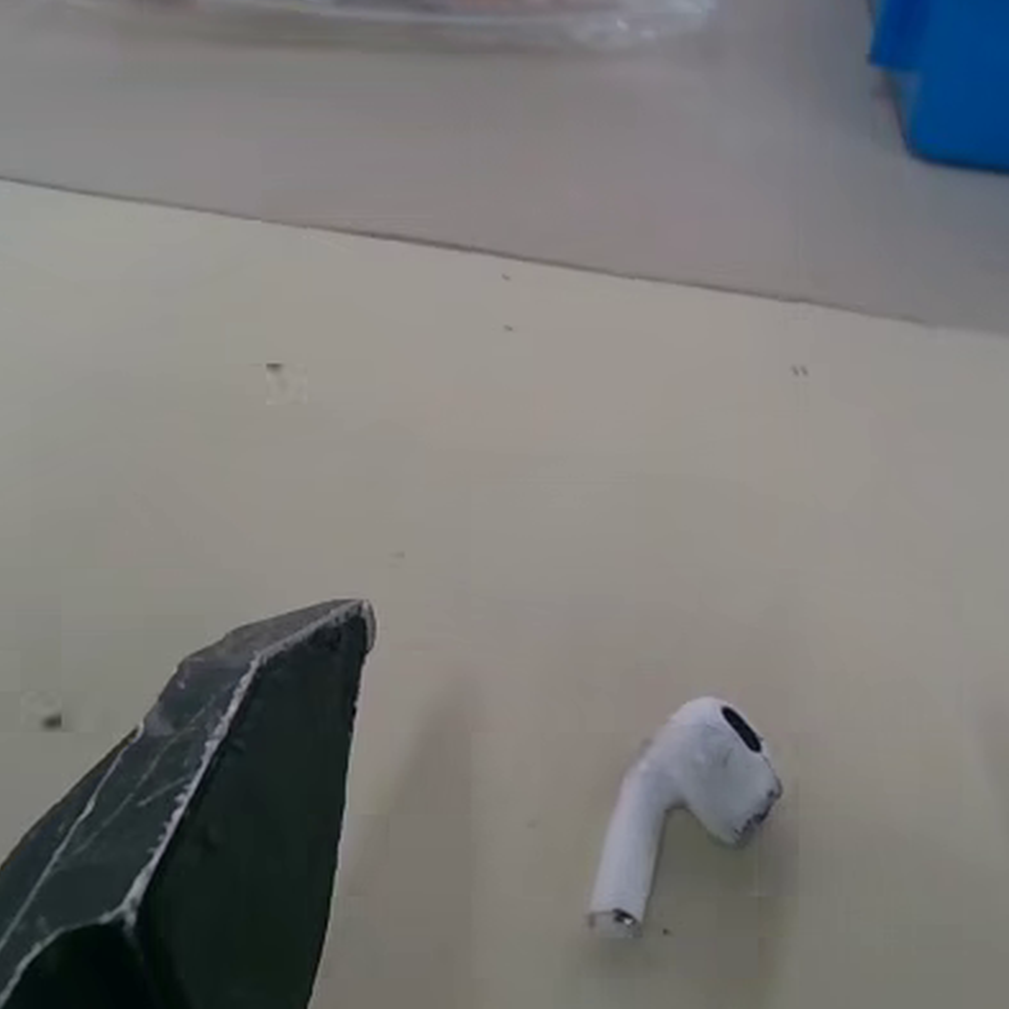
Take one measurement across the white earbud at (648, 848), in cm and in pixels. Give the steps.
Physical span ≈ 3.1 cm
Opposite edges: (589, 916), (752, 729)
Apparent span = √((752 - 589)² + (916 - 729)²) = 248 px
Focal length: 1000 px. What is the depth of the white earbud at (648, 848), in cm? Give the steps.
Distance from the camera = focal length × physical span / apparent span = 1000 × 3.1 / 248 = 12.5 cm
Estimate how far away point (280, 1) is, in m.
0.256
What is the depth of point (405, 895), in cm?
11.0
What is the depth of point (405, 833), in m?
0.115
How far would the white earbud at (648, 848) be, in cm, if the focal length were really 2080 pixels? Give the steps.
Distance from the camera = focal length × physical span / apparent span = 2080 × 3.1 / 248 = 26.0 cm
